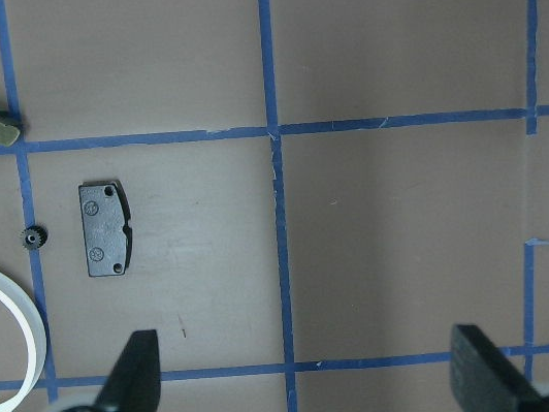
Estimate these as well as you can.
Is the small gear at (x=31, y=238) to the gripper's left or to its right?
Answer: left
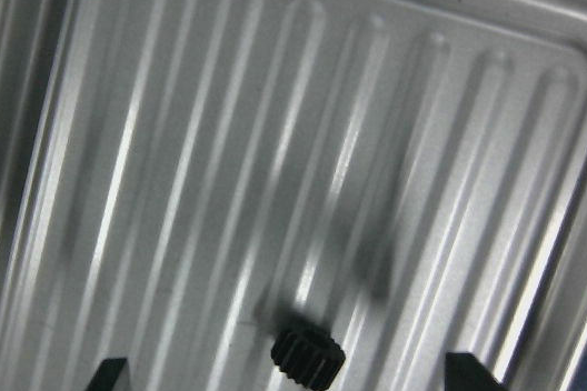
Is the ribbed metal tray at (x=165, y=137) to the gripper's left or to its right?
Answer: left
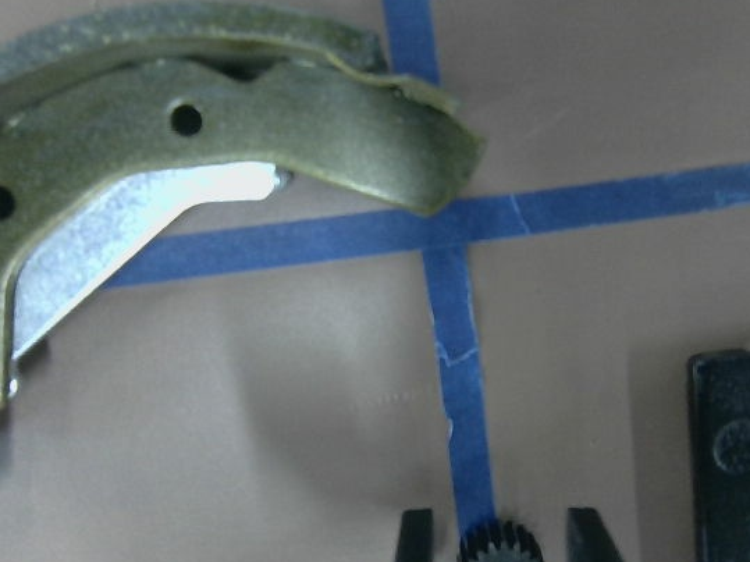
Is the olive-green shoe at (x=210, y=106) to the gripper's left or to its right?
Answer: left
